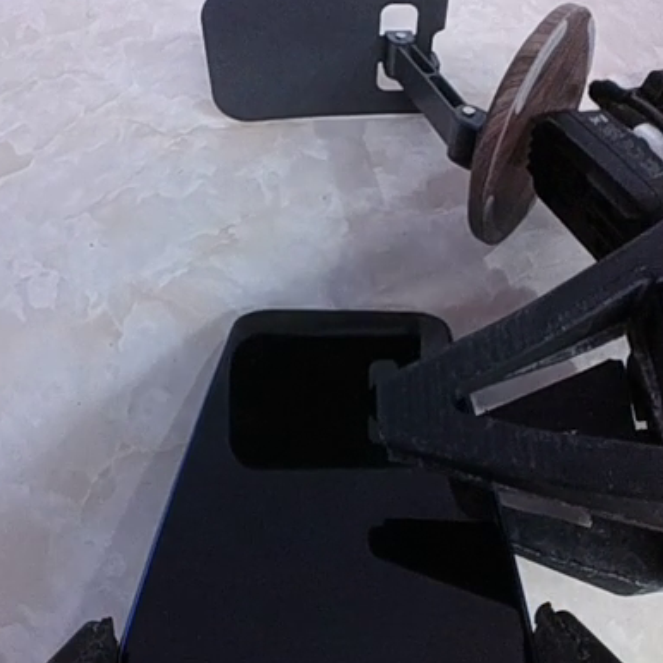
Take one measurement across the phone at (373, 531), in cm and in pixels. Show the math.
Real span ~ 6.6 cm
Edges: (158, 531), (504, 531)
Apparent span = 504 - 158 = 346 px
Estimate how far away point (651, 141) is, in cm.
15.7
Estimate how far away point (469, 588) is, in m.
0.099
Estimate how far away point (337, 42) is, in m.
0.219
